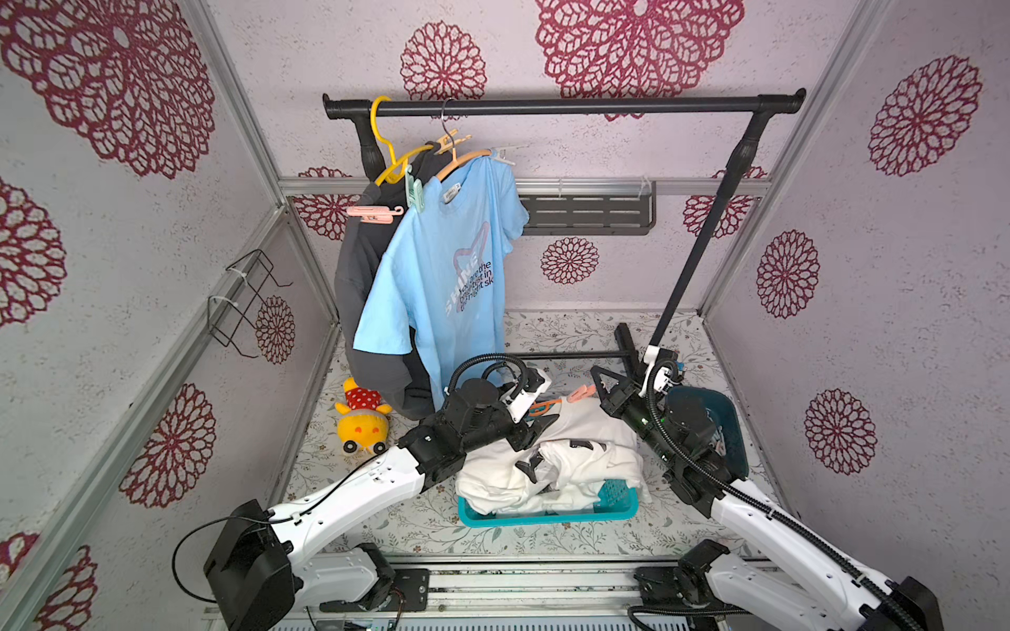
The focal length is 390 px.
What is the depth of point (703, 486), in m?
0.55
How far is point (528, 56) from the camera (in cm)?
76.3
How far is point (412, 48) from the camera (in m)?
0.75
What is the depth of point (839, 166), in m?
0.79
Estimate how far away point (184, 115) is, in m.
0.69
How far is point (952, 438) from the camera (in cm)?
59.3
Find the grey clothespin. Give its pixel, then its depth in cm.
(502, 155), 68.8 cm
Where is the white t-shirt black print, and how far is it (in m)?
(587, 444), 0.797 m
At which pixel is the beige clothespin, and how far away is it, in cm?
(444, 143), 69.2 cm
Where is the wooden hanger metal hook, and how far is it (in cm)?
(456, 162), 58.7 cm
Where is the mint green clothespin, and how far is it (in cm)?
(414, 186), 49.8 cm
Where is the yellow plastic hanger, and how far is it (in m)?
(398, 169), 0.621 m
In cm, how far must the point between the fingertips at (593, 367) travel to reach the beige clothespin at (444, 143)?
48.5
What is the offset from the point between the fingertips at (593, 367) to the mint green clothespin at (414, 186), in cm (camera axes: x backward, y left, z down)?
23.6, 28.3, -24.2
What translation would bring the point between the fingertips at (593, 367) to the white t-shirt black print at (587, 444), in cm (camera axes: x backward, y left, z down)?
-6.3, -0.3, 15.9
